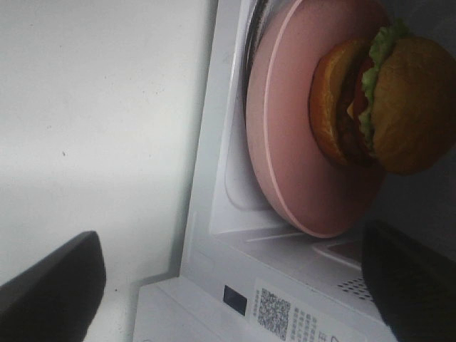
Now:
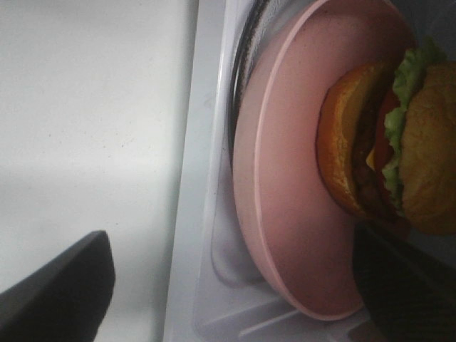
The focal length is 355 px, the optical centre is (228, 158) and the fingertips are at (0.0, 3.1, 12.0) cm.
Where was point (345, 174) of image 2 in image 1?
[330, 123]
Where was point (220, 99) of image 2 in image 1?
[236, 55]
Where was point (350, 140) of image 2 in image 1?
[336, 96]
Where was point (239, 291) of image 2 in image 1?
[246, 214]
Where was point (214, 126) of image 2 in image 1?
[231, 78]
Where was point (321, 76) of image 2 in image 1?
[315, 46]
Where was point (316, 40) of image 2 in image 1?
[312, 16]
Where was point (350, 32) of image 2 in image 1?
[338, 12]
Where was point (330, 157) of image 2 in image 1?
[319, 110]
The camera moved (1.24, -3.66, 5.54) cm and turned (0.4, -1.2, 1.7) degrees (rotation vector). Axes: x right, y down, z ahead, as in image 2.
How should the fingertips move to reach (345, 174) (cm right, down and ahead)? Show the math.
In image 1: (330, 123)
Lens distortion: small
With the camera's turn undone = (330, 123) rotated by (-0.4, 1.2, -1.7) degrees = (337, 122)
Parallax in y = 122 - 174 = -52 px
Pixels from centre = 122 - 158 = -36 px
Depth = (focal length · move down - pixels from centre · move ahead) / parallax = (355 · (-3.66) - (-36) · 5.54) / (-52) = (-1299.3 - (-199.44)) / (-52) = -1099.86 / (-52) = 21.2 cm
Right of the camera = (x - centre x) · depth / focal length = (345 - 228) · 21.2 / 355 = 7.0 cm
Down from the camera = (y - centre y) · depth / focal length = (174 - 158) · 21.2 / 355 = 1.0 cm
From the fingertips = (right, down, depth) - fingertips = (7.0, 1.0, 21.2) - (0.0, 3.1, 12.0) = (7.0, -2.1, 9.2) cm
Between the fingers? no
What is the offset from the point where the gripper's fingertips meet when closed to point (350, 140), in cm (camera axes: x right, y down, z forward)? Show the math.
In image 1: (336, 96)
Lens distortion: small
With the camera's turn undone = (336, 96) rotated by (-0.4, 1.2, -1.7) degrees = (342, 95)
Parallax in y = 95 - 140 = -45 px
Pixels from centre = 95 - 158 = -63 px
Depth = (focal length · move down - pixels from centre · move ahead) / parallax = (355 · (-3.66) - (-63) · 5.54) / (-45) = (-1299.3 - (-349.02)) / (-45) = -950.28 / (-45) = 21.1 cm
Right of the camera = (x - centre x) · depth / focal length = (350 - 228) · 21.1 / 355 = 7.3 cm
Down from the camera = (y - centre y) · depth / focal length = (140 - 158) · 21.1 / 355 = -1.1 cm
From the fingertips = (right, down, depth) - fingertips = (7.3, -1.1, 21.1) - (0.0, 3.1, 12.0) = (7.3, -4.2, 9.1) cm
Between the fingers? no
